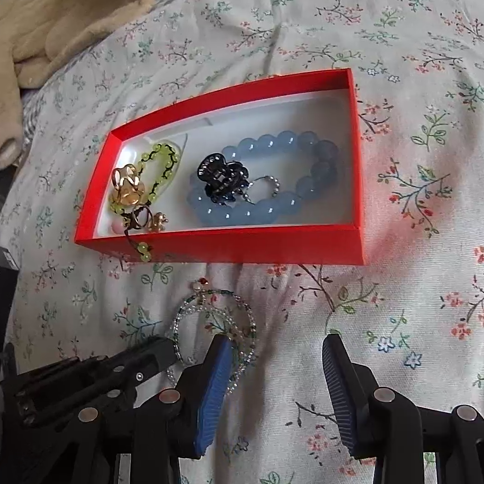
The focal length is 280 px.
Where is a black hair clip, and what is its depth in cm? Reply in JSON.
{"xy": [224, 179], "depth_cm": 13.1}
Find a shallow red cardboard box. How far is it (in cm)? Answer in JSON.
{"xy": [327, 243], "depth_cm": 11.9}
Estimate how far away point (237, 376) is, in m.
0.158
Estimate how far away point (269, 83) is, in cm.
13.2
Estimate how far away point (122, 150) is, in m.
0.181
